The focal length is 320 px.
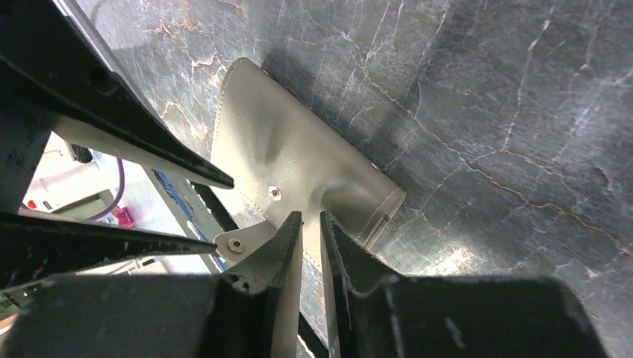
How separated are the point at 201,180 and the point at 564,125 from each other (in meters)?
0.135

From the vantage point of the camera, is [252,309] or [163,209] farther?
[163,209]

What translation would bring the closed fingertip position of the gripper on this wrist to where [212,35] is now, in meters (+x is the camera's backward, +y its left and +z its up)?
(-0.044, 0.061, 0.104)

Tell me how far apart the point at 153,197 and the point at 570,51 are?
500mm

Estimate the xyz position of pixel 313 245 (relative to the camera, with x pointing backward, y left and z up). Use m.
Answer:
(-0.169, 0.001, -0.034)

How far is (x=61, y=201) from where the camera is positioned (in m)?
0.846

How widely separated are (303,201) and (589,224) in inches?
4.19

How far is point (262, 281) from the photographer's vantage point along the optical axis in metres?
0.072

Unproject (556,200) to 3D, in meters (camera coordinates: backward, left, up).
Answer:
(-0.091, -0.068, -0.006)

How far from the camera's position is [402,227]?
13.9 cm

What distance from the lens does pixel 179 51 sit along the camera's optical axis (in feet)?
0.772

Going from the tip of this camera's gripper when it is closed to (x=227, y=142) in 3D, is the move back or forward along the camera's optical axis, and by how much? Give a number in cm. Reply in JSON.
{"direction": "forward", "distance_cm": 3.1}

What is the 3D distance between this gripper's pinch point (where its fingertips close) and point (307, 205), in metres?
0.008

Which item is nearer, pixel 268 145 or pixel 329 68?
pixel 329 68

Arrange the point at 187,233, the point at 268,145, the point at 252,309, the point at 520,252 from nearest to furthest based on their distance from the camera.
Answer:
1. the point at 252,309
2. the point at 520,252
3. the point at 268,145
4. the point at 187,233

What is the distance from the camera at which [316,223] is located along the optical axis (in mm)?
156

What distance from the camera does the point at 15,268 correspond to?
82 mm

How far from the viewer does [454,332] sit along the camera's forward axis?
1.19 inches

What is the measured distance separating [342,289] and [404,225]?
0.261 feet

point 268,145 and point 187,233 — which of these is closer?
point 268,145

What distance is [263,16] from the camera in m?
0.152

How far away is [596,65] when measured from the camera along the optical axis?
74 mm

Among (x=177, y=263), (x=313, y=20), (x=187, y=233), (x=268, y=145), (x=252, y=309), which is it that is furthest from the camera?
(x=177, y=263)

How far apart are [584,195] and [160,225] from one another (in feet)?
1.781

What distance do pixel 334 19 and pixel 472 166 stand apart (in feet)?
0.243

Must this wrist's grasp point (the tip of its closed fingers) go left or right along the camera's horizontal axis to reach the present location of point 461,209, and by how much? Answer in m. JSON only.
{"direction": "right", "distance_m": 0.053}

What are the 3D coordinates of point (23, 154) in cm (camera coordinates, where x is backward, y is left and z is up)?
(-12.1, 11.0, 1.0)
